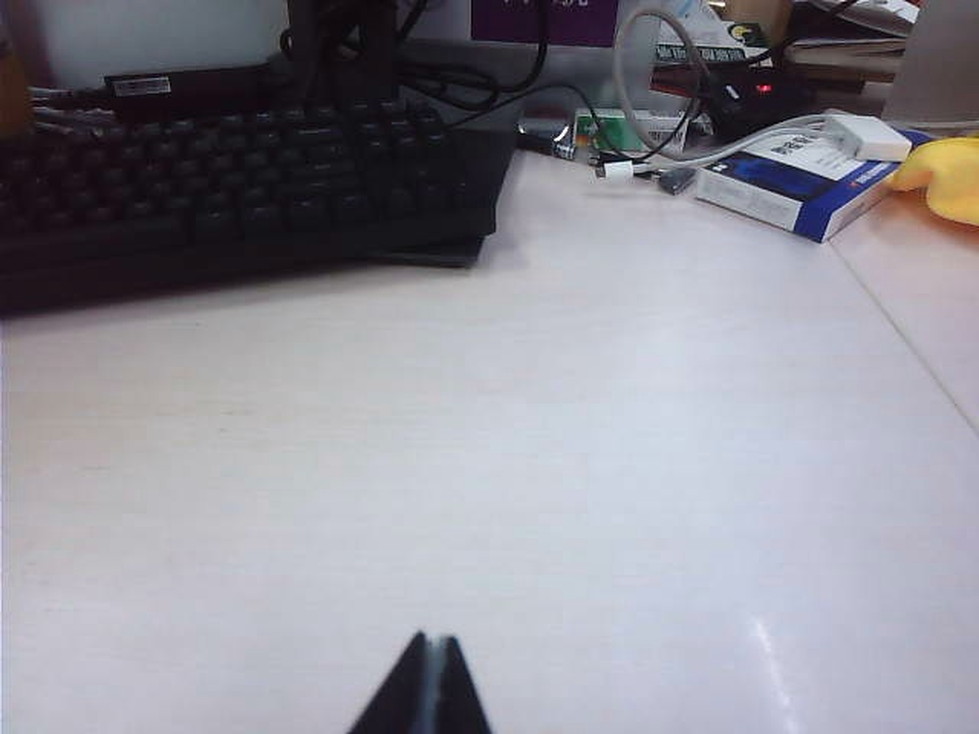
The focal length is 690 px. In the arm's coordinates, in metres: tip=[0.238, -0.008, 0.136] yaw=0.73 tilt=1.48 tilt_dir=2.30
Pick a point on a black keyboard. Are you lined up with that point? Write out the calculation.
Black keyboard: pixel (231, 175)
Going straight down, the gripper lands: below the picture
Offset right in the picture ≈ -0.145 m
Offset up in the picture ≈ 0.323 m
Picture right, in the arm's axes = (cos(yaw), sin(yaw)) = (cos(0.73), sin(0.73)) = (0.745, 0.667)
Picture up, in the arm's axes = (-sin(yaw), cos(yaw)) = (-0.667, 0.745)
Move = offset right * picture right + offset up * picture up = -0.145 * (0.745, 0.667) + 0.323 * (-0.667, 0.745) = (-0.323, 0.144) m
Goal = tip + move = (0.238, -0.008) + (-0.323, 0.144) = (-0.085, 0.136) m
Length of the move = sqrt((-0.323)^2 + 0.144^2) = 0.354 m
Lined up (within 0.02 m)? 0.354 >= 0.02, so no
